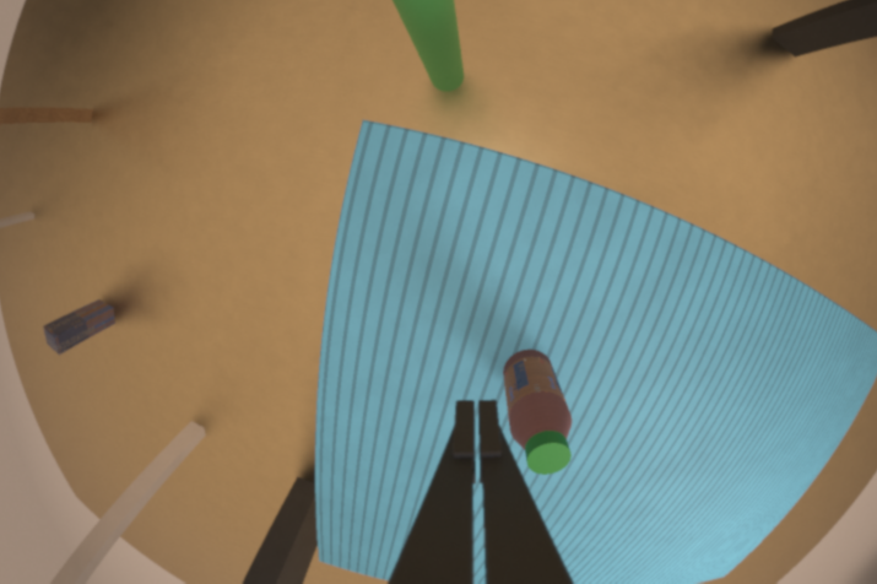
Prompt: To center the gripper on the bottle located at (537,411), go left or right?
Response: right

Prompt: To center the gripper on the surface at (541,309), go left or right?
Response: right

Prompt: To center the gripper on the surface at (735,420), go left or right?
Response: right

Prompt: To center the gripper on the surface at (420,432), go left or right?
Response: left

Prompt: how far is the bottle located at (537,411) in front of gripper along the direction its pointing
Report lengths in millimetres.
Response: 104

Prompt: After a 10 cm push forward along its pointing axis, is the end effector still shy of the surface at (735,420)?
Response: Yes.

